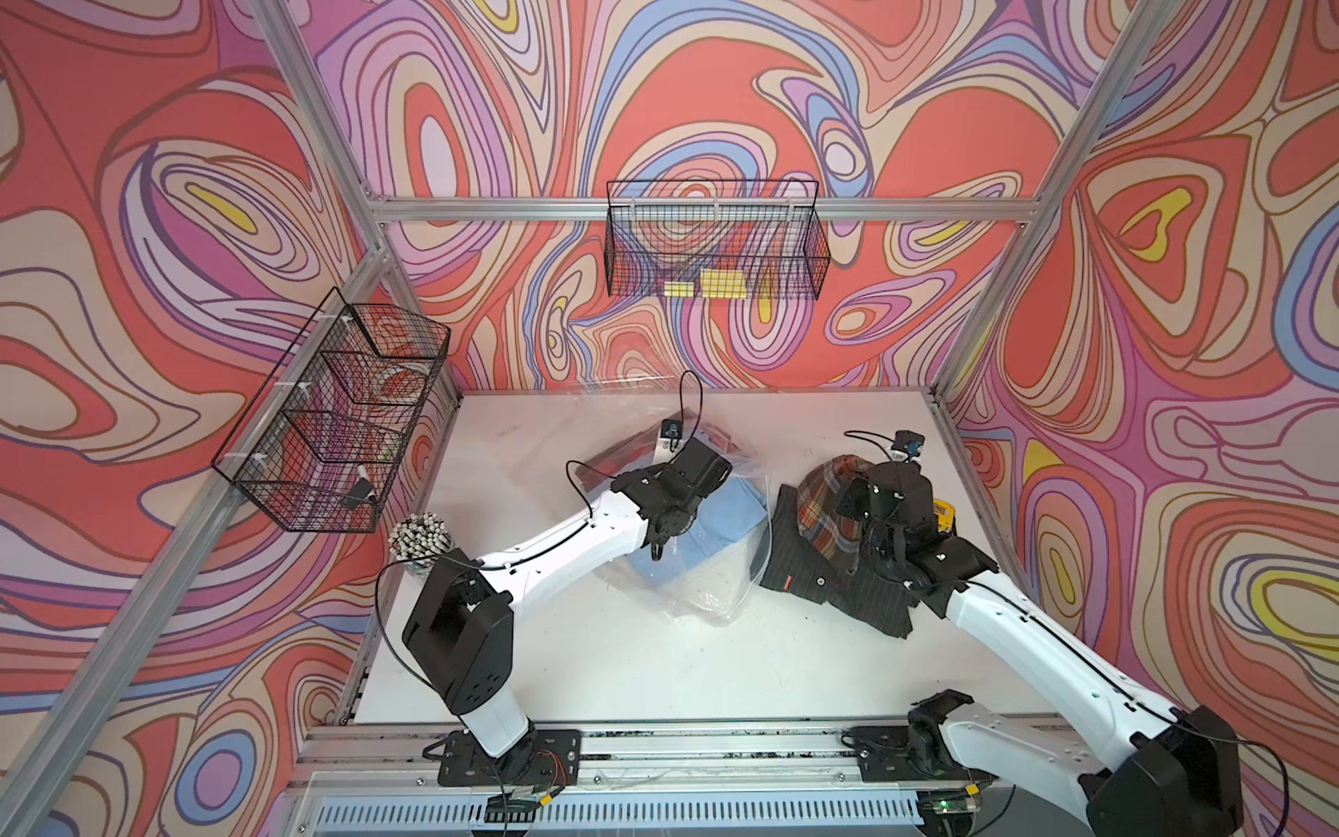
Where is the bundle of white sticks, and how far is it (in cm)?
(416, 536), 77.4 cm
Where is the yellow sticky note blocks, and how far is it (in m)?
(715, 285), 0.847 m
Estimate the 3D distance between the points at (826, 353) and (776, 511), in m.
0.43
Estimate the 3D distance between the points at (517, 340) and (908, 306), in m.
0.87
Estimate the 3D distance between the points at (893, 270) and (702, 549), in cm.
68.1
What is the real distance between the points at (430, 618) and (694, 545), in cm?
54.7
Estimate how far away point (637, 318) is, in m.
1.12
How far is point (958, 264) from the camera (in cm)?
102.5
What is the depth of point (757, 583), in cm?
89.1
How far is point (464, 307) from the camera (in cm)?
108.7
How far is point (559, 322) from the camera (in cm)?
112.8
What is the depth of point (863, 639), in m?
0.87
